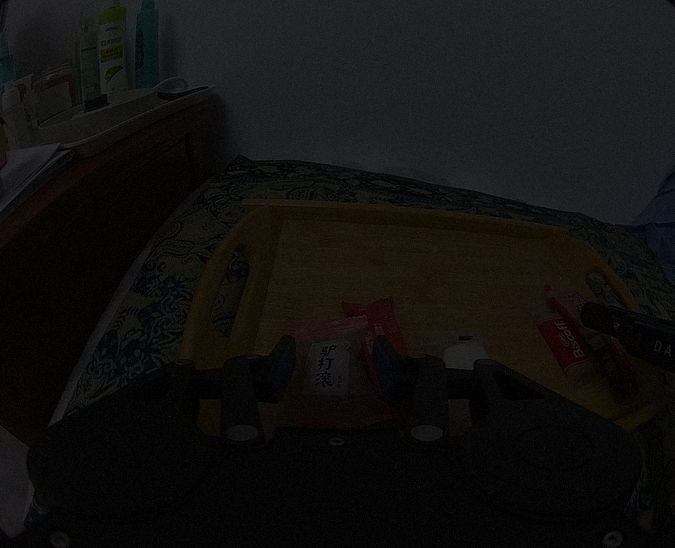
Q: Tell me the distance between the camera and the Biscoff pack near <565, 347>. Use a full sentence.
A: Seen from the camera, the Biscoff pack near <565, 347> lies at a depth of 185 mm.
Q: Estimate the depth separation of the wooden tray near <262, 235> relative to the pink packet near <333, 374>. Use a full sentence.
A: The depth of the wooden tray near <262, 235> exceeds that of the pink packet near <333, 374> by 110 mm.
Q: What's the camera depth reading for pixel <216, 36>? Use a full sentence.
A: The distance from the camera to pixel <216, 36> is 391 mm.
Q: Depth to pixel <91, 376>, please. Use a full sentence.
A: The distance from the camera to pixel <91, 376> is 172 mm.
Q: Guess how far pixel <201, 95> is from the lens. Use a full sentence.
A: The distance between the camera and pixel <201, 95> comes out to 399 mm.
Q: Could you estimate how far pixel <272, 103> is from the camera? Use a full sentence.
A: The range from the camera to pixel <272, 103> is 465 mm.
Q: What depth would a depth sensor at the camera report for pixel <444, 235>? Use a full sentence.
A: Seen from the camera, pixel <444, 235> lies at a depth of 304 mm.
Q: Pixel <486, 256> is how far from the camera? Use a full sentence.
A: In this image, the depth of pixel <486, 256> is roughly 282 mm.
